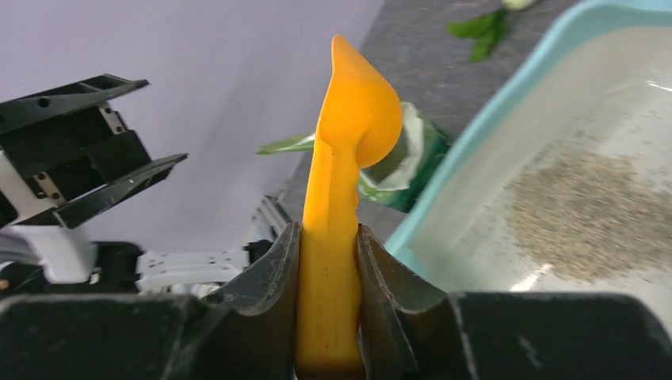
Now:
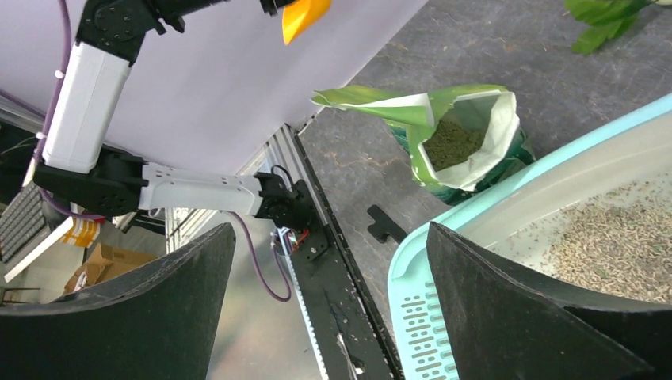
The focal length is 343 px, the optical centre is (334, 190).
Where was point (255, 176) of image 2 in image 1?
[245, 249]
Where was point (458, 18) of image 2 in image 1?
[379, 65]
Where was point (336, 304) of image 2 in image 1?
hidden
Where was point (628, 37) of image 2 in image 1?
[505, 39]
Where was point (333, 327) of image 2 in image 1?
hidden
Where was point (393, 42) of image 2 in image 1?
hidden
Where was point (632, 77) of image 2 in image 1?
[519, 66]
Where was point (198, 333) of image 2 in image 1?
on the gripper
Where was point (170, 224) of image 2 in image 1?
hidden
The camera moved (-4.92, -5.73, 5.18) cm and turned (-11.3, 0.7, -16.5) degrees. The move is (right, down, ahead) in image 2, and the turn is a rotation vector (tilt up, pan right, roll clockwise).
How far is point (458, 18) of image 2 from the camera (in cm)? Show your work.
Match in image 1: (379, 65)
Lens distortion: small
Corrected for the turn = (379, 65) rotated by (11.3, -0.7, 16.5) degrees = (426, 3)
Disparity in x = 426 − 458 = -32 px
Pixels from centre = 426 − 334 = 92 px
Depth = (focal length × move right − pixels from centre × move ahead) ÷ disparity = (343 × (-4.92) − 92 × 5.18) ÷ (-32) = (-1687.56 − 476.56) ÷ (-32) = -2164.12 ÷ (-32) = 67.6 cm
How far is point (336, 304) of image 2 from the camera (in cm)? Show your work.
Match in image 1: hidden, so can't triangulate
Depth ≈ 61.8 cm
